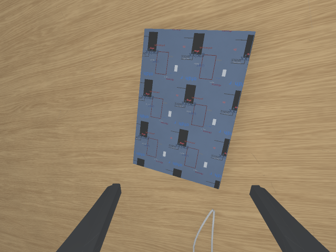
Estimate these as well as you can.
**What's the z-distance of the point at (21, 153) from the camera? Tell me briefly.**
Close to 40.3 cm.

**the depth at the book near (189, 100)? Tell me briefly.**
Around 22.7 cm.

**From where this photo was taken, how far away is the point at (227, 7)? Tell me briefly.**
Roughly 20.6 cm from the viewpoint.

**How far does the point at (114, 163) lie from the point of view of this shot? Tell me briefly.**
Maybe 31.2 cm.

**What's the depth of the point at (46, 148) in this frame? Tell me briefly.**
The point at (46, 148) sits about 36.8 cm away.

